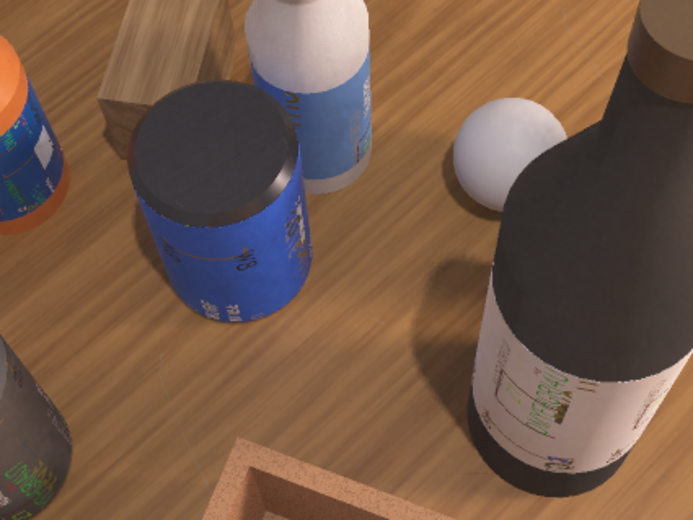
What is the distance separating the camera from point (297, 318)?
0.57 m

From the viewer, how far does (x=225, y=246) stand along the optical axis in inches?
19.45

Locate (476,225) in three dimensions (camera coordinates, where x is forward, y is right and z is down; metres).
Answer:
(0.592, 0.066, -0.018)

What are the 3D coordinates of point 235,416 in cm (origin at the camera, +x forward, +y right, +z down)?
(55.2, -5.3, 7.4)

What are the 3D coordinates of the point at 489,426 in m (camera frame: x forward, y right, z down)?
(0.497, 0.060, 0.070)

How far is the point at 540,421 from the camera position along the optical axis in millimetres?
447

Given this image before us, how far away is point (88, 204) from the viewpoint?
0.60 meters

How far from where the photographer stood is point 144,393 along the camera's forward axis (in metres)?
0.56

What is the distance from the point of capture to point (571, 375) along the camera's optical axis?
39.8 centimetres

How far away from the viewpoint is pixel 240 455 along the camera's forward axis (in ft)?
1.53

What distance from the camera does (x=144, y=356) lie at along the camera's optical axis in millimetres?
566

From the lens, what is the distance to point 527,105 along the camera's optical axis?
56.1 cm
